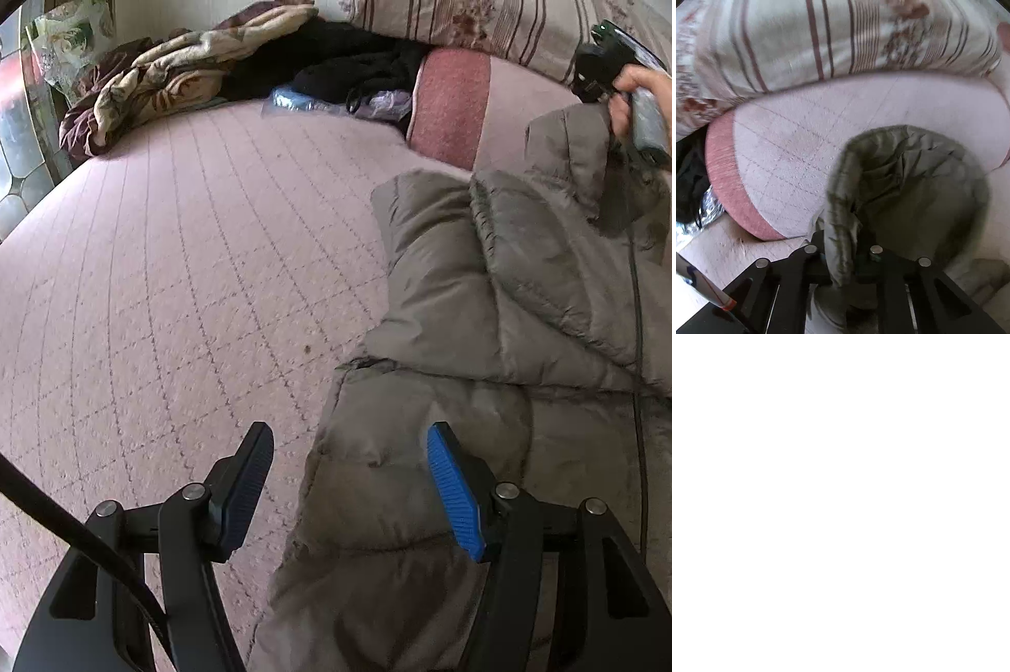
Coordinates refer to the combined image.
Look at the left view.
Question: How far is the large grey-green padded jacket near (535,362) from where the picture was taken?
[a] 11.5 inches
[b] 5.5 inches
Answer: [b]

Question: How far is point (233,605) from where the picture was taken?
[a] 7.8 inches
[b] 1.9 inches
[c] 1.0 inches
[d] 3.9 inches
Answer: [d]

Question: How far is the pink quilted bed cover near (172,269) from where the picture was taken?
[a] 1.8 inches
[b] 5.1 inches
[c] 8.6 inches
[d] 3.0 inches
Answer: [c]

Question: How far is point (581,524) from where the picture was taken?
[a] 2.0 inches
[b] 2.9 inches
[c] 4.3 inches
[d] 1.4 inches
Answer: [a]

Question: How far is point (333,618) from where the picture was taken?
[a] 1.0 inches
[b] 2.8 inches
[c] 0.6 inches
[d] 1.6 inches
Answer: [b]

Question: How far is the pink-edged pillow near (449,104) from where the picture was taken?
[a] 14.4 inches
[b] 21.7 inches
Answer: [a]

